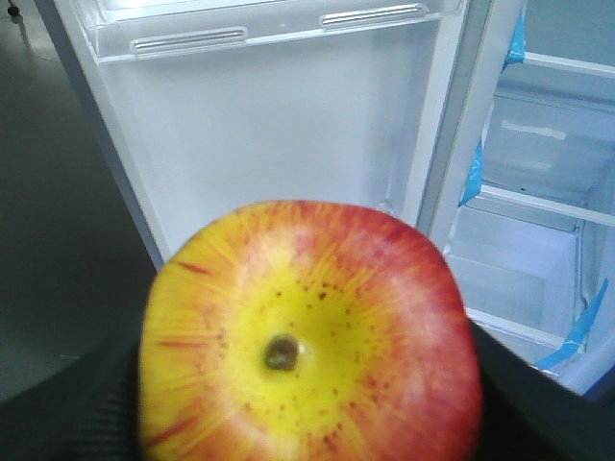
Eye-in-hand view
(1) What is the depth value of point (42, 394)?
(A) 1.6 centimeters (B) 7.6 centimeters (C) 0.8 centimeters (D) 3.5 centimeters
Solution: B
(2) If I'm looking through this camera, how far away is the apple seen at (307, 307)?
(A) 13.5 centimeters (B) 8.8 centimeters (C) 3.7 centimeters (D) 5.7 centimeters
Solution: B
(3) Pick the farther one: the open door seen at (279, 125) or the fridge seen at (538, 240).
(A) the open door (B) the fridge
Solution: B
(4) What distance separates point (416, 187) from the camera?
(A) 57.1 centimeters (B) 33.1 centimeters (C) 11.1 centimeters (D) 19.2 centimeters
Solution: A
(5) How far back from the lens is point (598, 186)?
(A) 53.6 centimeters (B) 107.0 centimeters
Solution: B
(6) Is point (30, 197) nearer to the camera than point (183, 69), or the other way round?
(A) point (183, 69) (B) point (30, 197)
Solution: A
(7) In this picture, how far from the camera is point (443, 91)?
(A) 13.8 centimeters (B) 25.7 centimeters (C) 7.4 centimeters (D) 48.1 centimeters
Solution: D
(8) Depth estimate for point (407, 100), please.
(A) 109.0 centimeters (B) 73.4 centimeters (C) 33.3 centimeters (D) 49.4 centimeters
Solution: D
